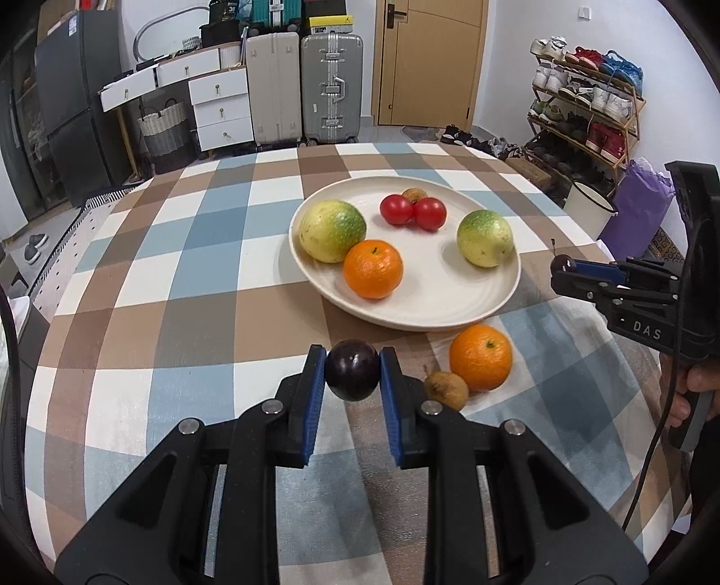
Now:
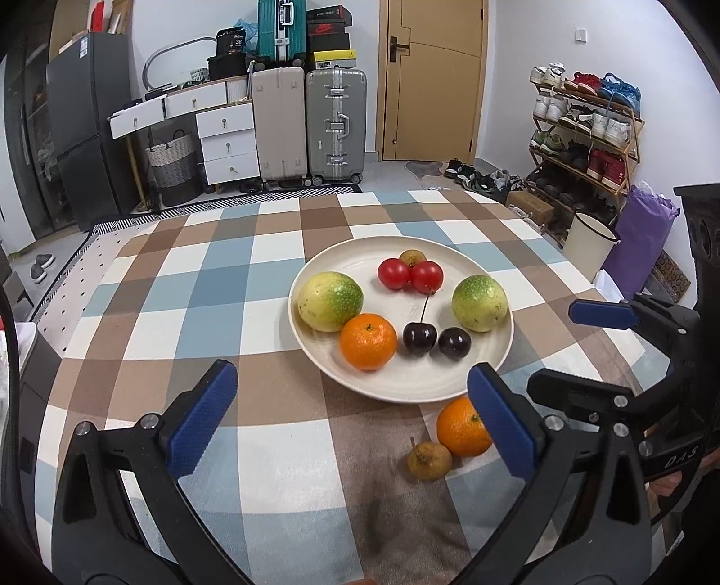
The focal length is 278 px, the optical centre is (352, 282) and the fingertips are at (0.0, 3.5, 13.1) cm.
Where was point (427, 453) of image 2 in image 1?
[443, 382]
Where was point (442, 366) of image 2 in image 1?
[450, 297]
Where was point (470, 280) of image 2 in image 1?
[475, 213]
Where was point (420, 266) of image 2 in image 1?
[424, 202]
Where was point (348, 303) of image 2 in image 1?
[353, 228]
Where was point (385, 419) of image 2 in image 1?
[392, 351]
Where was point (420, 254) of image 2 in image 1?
[423, 192]
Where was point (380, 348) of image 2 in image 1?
[387, 272]
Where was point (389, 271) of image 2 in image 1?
[392, 206]
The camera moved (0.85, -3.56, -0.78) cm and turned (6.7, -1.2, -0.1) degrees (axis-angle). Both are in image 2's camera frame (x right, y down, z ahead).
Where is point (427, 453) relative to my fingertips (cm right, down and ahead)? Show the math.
Same point in image 1: (443, 382)
Lens distortion: too large to triangulate
Depth ≈ 15.7 cm
Right of the camera ≈ 5.1 cm
Down from the camera ≈ 11.6 cm
From the fingertips = (right, down, depth) - fingertips = (5.1, 11.6, 15.7) - (0.0, 3.5, 13.1) = (5.1, 8.1, 2.6) cm
Between the fingers? no
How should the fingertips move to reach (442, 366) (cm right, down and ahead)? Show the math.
Same point in image 1: (450, 297)
Lens distortion: too large to triangulate
Depth ≈ 23.5 cm
Right of the camera ≈ 8.2 cm
Down from the camera ≈ 7.6 cm
From the fingertips = (right, down, depth) - fingertips = (8.2, 7.6, 23.5) - (0.0, 3.5, 13.1) = (8.2, 4.1, 10.4) cm
Between the fingers? no
